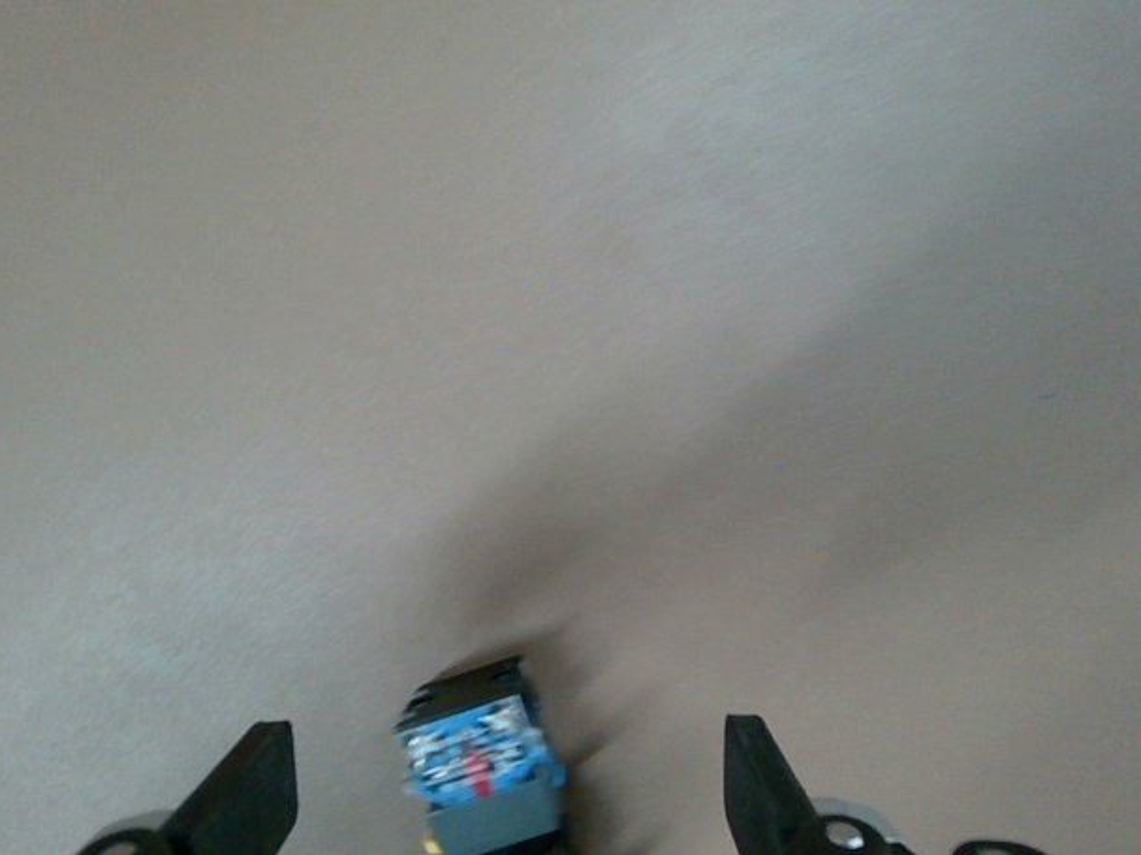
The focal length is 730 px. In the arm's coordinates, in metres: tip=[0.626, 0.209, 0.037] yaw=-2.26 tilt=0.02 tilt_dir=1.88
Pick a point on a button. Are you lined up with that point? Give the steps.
Button: at (485, 761)
Spot straight below the gripper: (523, 681)
Gap right in the picture: about -0.009 m
Gap up in the picture: about -0.018 m
Picture right, in the arm's axes = (cos(yaw), sin(yaw)) = (cos(-2.26), sin(-2.26)) = (-0.636, -0.772)
Picture up, in the arm's axes = (-sin(yaw), cos(yaw)) = (0.772, -0.636)
Move = gap right * picture right + gap up * picture up = -0.009 * (-0.636, -0.772) + (-0.018) * (0.772, -0.636) = (-0.008, 0.018) m
Goal = tip + move = (0.626, 0.209) + (-0.008, 0.018) = (0.618, 0.227) m
Distance to move = sqrt((-0.008)^2 + 0.018^2) = 0.01970 m
Lined up (within 0.02 m)? 0.01970 < 0.02, so yes
